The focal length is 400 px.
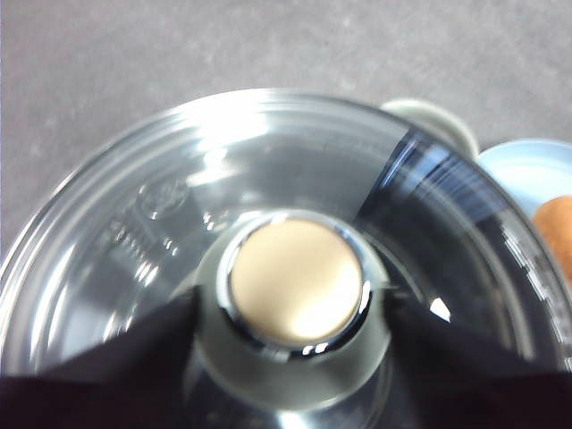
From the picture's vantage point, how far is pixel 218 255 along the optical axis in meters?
0.134

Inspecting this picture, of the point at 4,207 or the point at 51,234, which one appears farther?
the point at 4,207

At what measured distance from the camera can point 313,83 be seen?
1.328 feet

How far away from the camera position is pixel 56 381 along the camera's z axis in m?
0.065

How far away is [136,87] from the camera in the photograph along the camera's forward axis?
392 mm

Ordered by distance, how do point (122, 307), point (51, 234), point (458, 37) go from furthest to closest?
point (458, 37)
point (122, 307)
point (51, 234)

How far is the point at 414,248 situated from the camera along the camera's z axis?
21.9 cm

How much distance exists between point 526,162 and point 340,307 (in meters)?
0.324

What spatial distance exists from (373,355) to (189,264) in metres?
0.127

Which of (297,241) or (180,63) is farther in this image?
(180,63)

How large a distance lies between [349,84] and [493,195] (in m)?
0.242

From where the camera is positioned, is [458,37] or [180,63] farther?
[458,37]

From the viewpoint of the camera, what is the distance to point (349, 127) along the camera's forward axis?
220 mm

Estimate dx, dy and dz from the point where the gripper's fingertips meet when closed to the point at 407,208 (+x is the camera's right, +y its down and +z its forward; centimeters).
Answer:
(6.1, -3.0, 8.4)

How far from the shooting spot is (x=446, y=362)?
0.090 metres

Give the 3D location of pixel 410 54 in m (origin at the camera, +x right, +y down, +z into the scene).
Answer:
(0.124, -0.168, 0.428)

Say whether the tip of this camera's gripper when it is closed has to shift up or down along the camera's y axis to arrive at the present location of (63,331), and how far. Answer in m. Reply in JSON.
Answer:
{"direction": "down", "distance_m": 0.025}

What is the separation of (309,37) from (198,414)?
1.270ft

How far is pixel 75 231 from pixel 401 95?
326 mm

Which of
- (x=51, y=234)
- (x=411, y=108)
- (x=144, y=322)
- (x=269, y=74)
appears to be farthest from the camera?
(x=269, y=74)

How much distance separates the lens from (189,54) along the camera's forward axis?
41.4 cm

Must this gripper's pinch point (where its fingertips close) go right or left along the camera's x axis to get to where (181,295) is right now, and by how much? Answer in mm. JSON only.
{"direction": "left", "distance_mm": 33}

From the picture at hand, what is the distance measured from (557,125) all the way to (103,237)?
41.3 centimetres

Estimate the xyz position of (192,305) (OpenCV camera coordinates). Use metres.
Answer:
(-0.029, 0.026, 0.118)

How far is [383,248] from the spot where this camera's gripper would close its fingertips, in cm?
10.6

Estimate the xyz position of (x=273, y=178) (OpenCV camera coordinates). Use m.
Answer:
(-0.011, -0.021, 0.227)

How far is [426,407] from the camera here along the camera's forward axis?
0.102 metres
